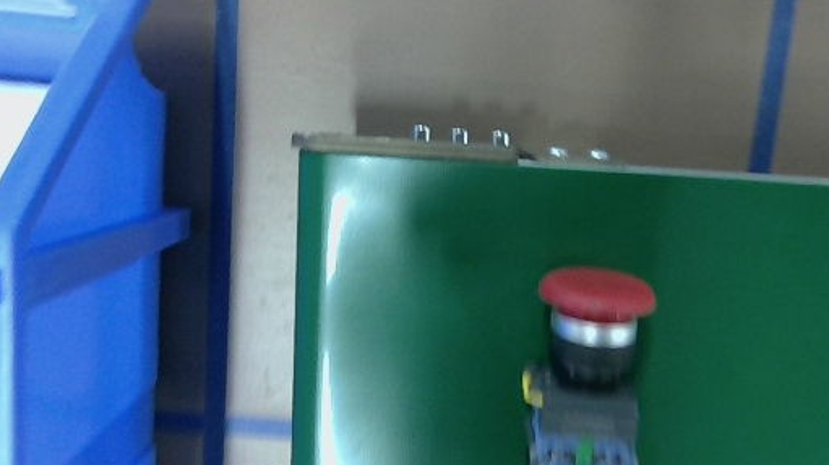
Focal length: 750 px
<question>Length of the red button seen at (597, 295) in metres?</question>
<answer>0.041</answer>
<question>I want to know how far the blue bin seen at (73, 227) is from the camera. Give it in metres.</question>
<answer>0.250</answer>
